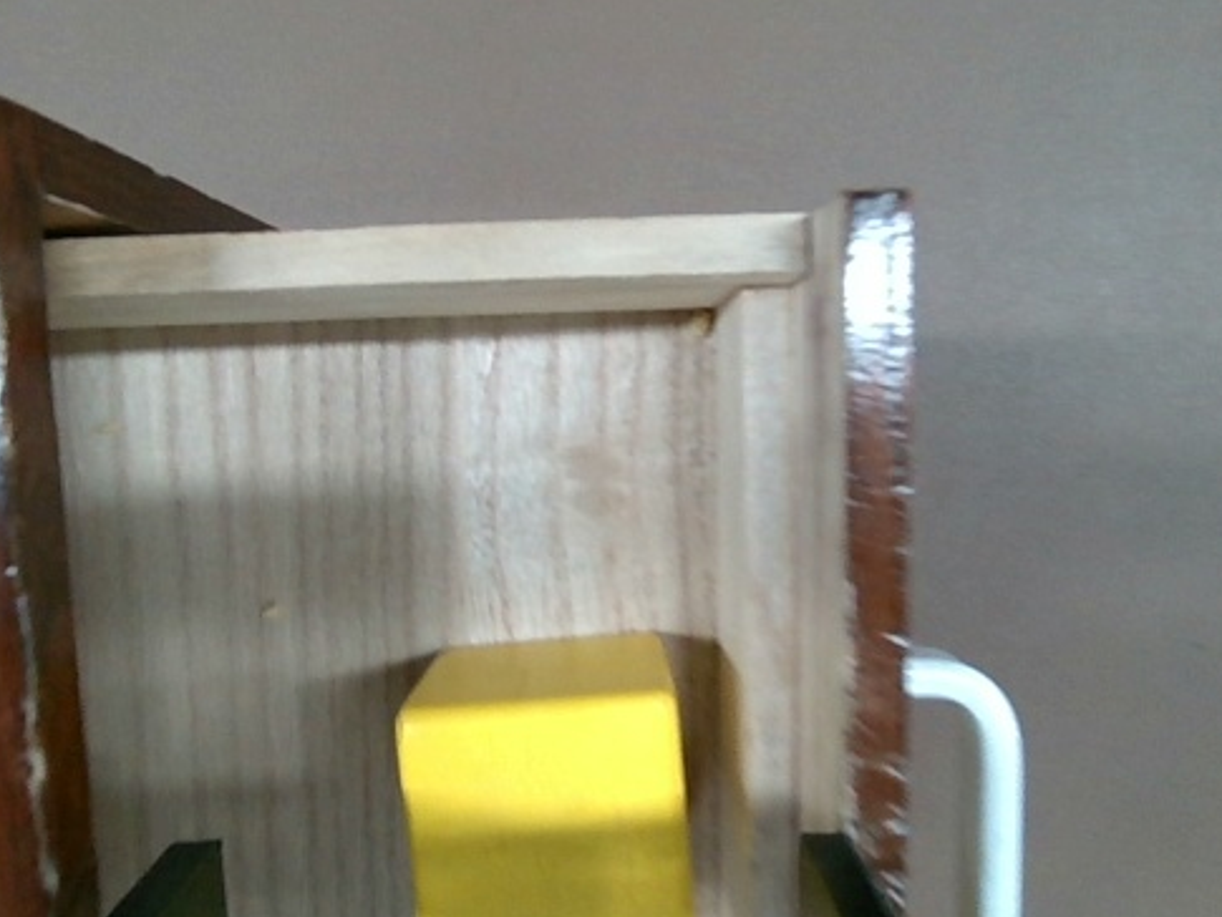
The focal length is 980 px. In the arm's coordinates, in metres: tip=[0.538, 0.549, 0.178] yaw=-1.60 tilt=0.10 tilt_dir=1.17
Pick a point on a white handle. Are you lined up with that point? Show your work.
White handle: pixel (938, 678)
Going straight down, the gripper lands at: (514, 855)
Offset right in the picture ≈ 0.075 m
Offset up in the picture ≈ 0.024 m
Picture right, in the arm's axes = (cos(yaw), sin(yaw)) = (cos(-1.60), sin(-1.60)) = (-0.029, -1.000)
Picture up, in the arm's axes = (-sin(yaw), cos(yaw)) = (1.000, -0.029)
Move = offset right × picture right + offset up × picture up = 0.075 × (-0.029, -1.000) + 0.024 × (1.000, -0.029) = (0.022, -0.076) m
New position = tip + move = (0.538, 0.549) + (0.022, -0.076) = (0.560, 0.473) m
Distance to move = √(0.022² + (-0.076)²) = 0.079 m
Lined up (within 0.02 m)? 0.079 ≥ 0.02, so no
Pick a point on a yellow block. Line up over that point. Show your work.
Yellow block: pixel (540, 754)
Going straight down, the gripper lands at: (514, 855)
Offset right in the picture ≈ 0.005 m
Offset up in the picture ≈ 0.020 m
Picture right, in the arm's axes = (cos(yaw), sin(yaw)) = (cos(-1.60), sin(-1.60)) = (-0.029, -1.000)
Picture up, in the arm's axes = (-sin(yaw), cos(yaw)) = (1.000, -0.029)
Move = offset right × picture right + offset up × picture up = 0.005 × (-0.029, -1.000) + 0.020 × (1.000, -0.029) = (0.020, -0.006) m
New position = tip + move = (0.538, 0.549) + (0.020, -0.006) = (0.558, 0.543) m
Distance to move = √(0.020² + (-0.006)²) = 0.021 m
Lined up already (within 0.02 m)? 0.021 ≥ 0.02, so no
